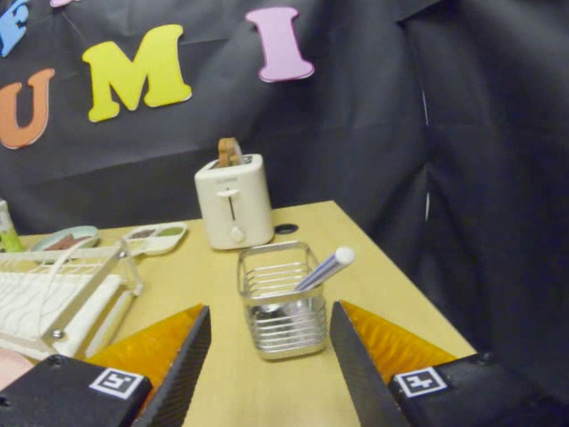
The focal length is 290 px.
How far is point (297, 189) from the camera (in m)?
0.847
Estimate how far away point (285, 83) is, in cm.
76.5
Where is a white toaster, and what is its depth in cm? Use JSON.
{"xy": [231, 188], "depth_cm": 47.8}
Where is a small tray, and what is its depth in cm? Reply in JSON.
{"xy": [153, 240], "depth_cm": 58.9}
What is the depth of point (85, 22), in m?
0.618
